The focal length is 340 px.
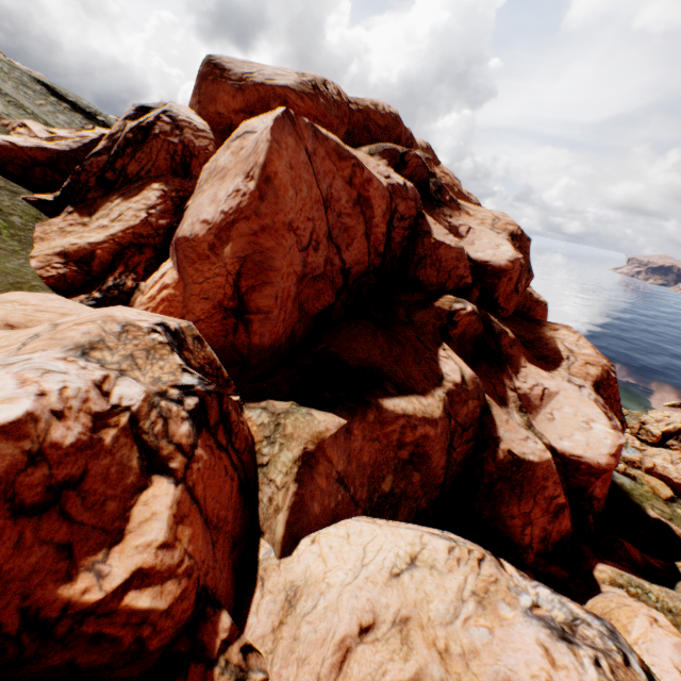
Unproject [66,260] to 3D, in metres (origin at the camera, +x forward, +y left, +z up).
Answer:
(21.17, 17.04, 5.00)

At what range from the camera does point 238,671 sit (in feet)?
21.3

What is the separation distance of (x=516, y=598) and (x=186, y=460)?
7659 mm

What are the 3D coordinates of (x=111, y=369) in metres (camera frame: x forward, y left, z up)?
(7.73, 5.20, -0.66)

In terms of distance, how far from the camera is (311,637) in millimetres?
6945

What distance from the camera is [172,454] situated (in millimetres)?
7184

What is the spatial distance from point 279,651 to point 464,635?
3761mm

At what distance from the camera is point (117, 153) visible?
24.5 metres

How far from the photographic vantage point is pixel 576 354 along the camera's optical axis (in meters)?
27.7

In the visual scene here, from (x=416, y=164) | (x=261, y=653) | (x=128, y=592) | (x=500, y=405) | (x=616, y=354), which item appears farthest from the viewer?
(x=616, y=354)

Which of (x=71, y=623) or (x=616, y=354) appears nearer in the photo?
(x=71, y=623)

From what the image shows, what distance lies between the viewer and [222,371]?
12.2 meters

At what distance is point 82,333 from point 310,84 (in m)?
28.8

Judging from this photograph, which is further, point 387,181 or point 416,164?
point 416,164

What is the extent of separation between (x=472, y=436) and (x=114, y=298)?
22.6 meters

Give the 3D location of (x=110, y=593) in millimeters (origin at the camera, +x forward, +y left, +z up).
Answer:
(5086, 3441, -3775)

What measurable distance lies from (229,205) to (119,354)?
9317 millimetres

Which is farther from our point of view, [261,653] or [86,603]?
[261,653]

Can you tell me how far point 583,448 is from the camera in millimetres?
21219

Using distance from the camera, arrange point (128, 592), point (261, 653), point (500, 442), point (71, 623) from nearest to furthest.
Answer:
point (71, 623), point (128, 592), point (261, 653), point (500, 442)

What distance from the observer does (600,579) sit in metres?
19.4

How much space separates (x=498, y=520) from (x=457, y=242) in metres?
19.1

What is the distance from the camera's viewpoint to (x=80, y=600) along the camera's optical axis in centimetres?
482
